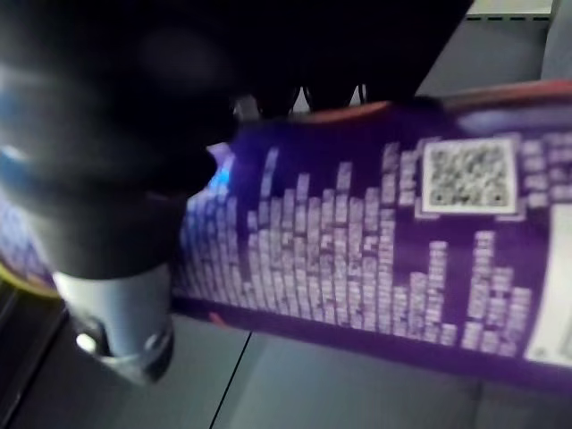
The distance separating the purple chips can @ (357, 260) and the spot at (356, 293) is roughly 8mm.
The purple chips can @ (357, 260) has a depth from the camera of 59mm.
The distance from the camera to the spot at (356, 293) is 61mm.
Between the spot at (107, 339) and the spot at (212, 82), the object deeper in the scene is the spot at (107, 339).
Along the camera's viewing axis, the spot at (239, 156) is 72mm out.
